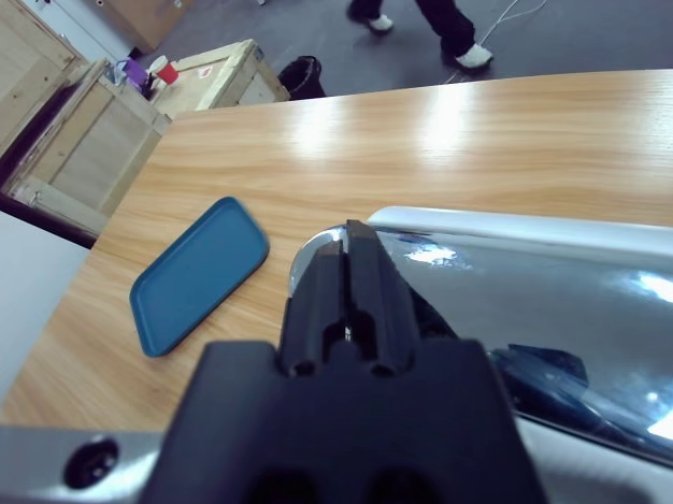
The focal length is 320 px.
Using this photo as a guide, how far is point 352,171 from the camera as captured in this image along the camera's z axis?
421mm

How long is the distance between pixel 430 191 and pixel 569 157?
0.134 meters

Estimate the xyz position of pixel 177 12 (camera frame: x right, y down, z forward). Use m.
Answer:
(-1.677, -2.537, 3.479)

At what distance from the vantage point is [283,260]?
40.6cm

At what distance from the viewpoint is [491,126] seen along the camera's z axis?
36.1 cm

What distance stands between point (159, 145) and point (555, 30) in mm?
1610

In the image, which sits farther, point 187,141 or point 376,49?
point 376,49

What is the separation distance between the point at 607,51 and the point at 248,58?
1350 mm

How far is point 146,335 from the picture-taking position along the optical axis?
1.459 ft

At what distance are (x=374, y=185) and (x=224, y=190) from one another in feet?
0.848

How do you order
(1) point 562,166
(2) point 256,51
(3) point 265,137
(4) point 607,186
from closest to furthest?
1. (4) point 607,186
2. (1) point 562,166
3. (3) point 265,137
4. (2) point 256,51

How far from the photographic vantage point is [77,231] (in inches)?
32.11

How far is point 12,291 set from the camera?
61.7 centimetres

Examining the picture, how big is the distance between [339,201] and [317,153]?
0.328 feet

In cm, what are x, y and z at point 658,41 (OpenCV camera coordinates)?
(119.6, -78.8, 112.1)

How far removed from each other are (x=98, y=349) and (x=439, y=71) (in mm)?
1651

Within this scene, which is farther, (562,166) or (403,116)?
(403,116)

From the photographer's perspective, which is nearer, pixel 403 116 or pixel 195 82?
pixel 403 116

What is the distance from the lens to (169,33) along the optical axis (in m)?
3.335

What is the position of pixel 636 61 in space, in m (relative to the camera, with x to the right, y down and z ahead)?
(1.098, -0.698, 1.125)

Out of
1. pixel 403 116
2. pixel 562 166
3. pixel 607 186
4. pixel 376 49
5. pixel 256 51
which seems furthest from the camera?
pixel 376 49

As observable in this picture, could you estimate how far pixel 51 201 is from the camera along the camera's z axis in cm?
76.0

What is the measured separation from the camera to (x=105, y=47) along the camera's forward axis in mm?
3271
